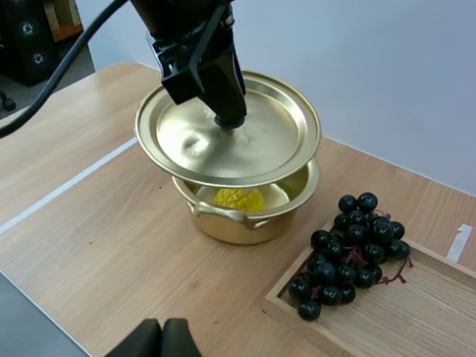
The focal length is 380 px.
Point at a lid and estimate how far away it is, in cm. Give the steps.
Position in the image: (277, 140)
Opposite edges: (144, 148), (316, 116)
Apparent size = sqrt((316 - 144)^2 + (148 - 116)^2) = 175 px
Real size ≈ 17.0 cm
Distance = focal length * real size / apparent size = 380 * 17.0 / 175 = 36.9 cm
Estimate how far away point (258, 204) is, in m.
0.414
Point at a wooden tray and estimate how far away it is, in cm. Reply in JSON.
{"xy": [432, 338], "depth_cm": 35.4}
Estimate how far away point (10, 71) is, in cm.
206.1
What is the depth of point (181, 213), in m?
0.478
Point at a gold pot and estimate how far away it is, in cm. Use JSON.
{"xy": [281, 193], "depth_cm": 42.4}
